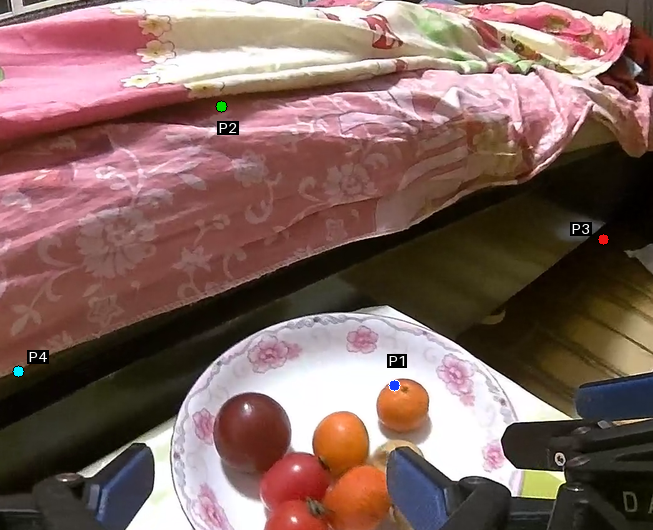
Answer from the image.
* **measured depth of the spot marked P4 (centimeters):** 20
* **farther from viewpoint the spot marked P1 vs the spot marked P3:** spot marked P3
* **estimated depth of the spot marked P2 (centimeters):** 28
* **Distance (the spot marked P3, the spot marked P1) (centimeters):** 119
